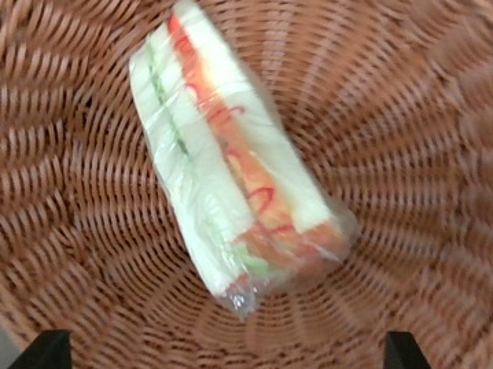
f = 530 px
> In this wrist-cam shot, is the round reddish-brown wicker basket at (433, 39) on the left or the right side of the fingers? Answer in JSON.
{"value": "right"}
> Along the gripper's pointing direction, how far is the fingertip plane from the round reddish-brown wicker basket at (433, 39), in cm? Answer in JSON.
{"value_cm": 11.4}
